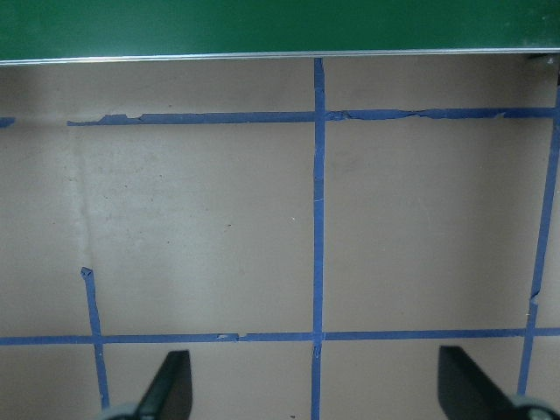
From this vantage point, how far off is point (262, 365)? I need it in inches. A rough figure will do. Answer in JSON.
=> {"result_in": 18}
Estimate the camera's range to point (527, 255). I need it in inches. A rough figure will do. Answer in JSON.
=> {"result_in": 17}
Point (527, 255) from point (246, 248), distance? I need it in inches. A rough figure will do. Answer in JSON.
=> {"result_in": 12}
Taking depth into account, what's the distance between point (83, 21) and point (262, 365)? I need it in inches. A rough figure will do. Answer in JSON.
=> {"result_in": 15}
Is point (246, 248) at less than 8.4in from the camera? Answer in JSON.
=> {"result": false}
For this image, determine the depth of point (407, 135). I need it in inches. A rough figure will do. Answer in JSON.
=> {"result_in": 16}
